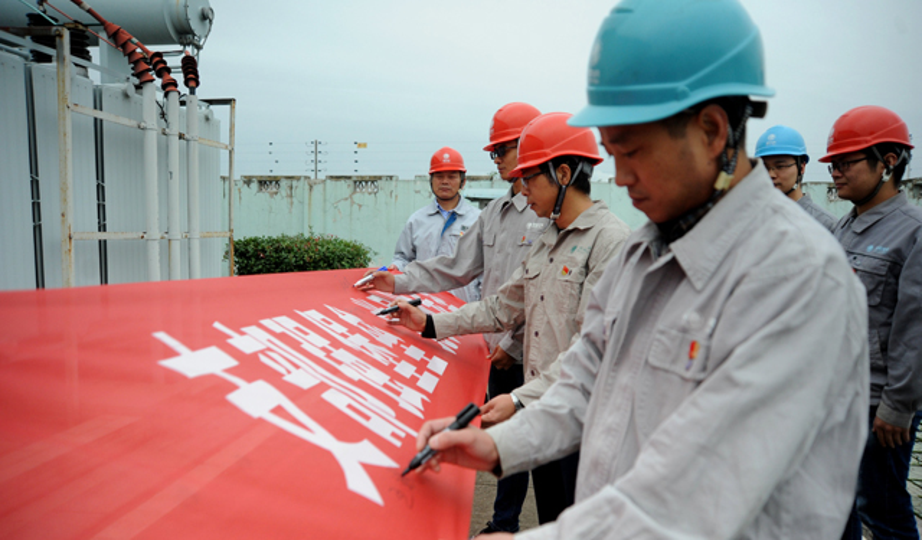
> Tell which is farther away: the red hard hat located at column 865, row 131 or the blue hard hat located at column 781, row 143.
Looks like the blue hard hat.
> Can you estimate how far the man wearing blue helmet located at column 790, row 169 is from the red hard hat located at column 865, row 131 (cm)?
About 100.6 centimetres, straight-line.
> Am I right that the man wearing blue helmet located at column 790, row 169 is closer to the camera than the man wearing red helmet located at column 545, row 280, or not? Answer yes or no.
no
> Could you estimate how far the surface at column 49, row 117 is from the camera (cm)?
Roughly 318.9 centimetres from the viewpoint.
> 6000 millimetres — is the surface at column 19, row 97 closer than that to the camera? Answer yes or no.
yes
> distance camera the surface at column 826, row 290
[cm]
It's 106.4 centimetres away.
